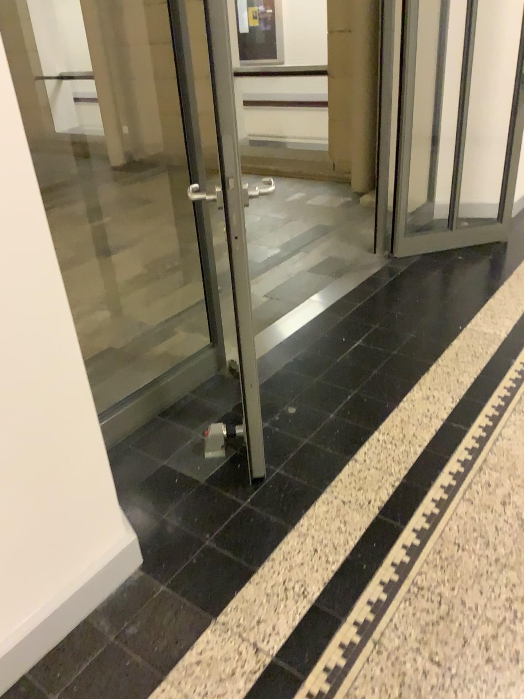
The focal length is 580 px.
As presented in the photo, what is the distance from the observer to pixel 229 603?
1700mm

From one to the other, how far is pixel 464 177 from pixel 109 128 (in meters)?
3.15

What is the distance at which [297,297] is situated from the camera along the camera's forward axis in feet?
11.6

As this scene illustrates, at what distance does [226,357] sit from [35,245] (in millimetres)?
1554

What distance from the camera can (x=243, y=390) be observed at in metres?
2.21

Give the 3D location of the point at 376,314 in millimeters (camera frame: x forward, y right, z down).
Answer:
(3258, 650, -156)

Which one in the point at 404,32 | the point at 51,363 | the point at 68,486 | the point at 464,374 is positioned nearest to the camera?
the point at 51,363

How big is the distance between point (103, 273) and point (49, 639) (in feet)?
3.99

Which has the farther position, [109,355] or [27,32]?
[109,355]

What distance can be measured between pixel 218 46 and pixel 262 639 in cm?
157

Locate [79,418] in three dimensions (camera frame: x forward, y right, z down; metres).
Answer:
(1.51, -0.47, 0.20)

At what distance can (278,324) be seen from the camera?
126 inches

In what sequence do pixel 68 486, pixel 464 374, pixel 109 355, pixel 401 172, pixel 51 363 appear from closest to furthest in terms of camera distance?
pixel 51 363 < pixel 68 486 < pixel 464 374 < pixel 109 355 < pixel 401 172

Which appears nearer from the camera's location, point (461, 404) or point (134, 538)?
point (134, 538)

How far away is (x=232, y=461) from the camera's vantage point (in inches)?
88.3

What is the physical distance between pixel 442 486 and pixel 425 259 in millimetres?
2175

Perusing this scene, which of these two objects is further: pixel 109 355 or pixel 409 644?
pixel 109 355

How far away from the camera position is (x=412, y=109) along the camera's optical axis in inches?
161

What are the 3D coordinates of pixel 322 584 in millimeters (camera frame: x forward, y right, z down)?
(1734, 183, 723)

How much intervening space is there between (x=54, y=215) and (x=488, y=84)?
339cm

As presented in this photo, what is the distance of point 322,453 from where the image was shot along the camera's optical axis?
7.41 ft

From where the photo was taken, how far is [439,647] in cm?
154

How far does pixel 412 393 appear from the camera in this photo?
2559mm
